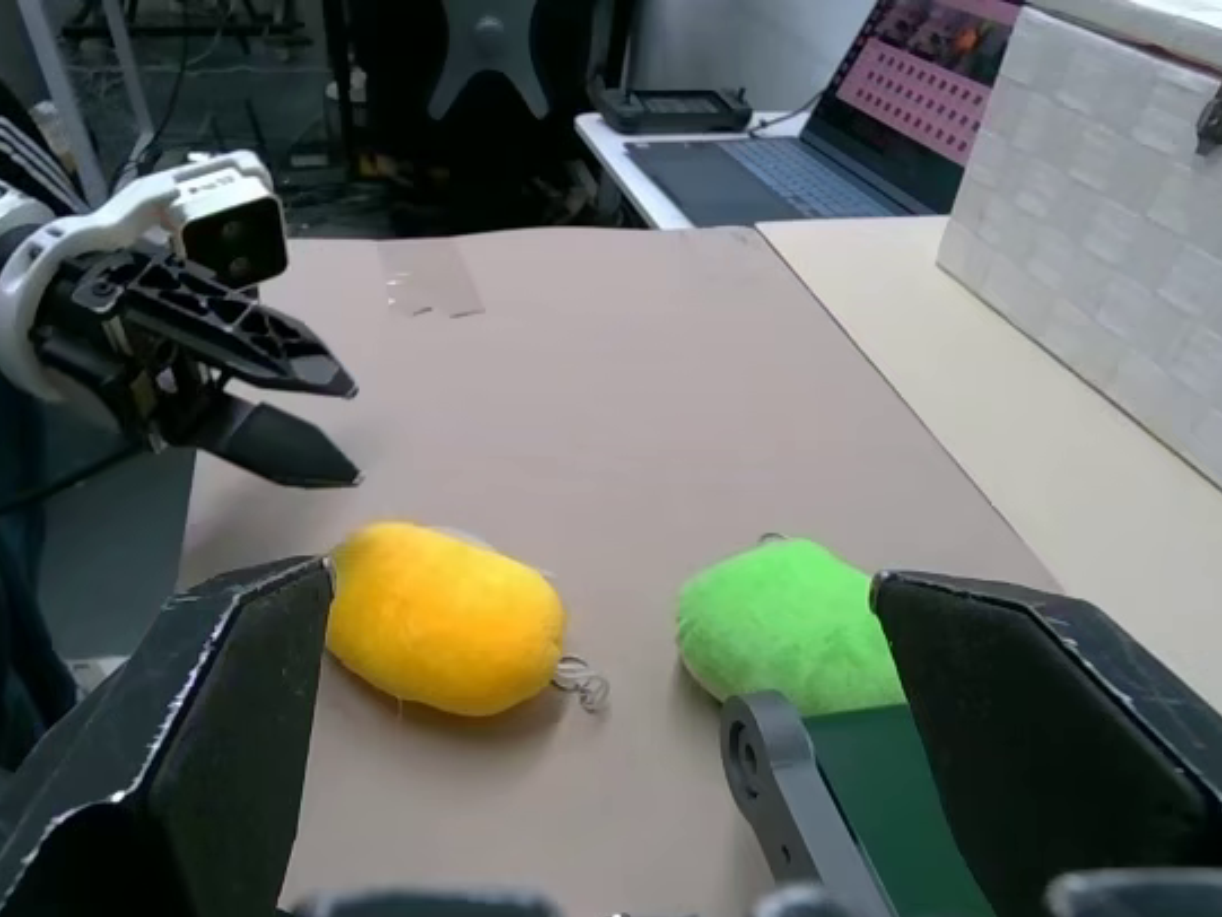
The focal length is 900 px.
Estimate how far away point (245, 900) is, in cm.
7.0
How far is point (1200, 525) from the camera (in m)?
0.449
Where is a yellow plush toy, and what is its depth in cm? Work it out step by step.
Position in the image: (446, 622)
Edges: (421, 702), (465, 541)
Size in the image = √((465 − 421)² + (702 − 541)²) = 167 px
Actual size ≈ 6.1 cm
Distance from the camera = focal length × actual size / size in the image = 900 × 6.1 / 167 = 32.9 cm
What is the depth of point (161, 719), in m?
0.063
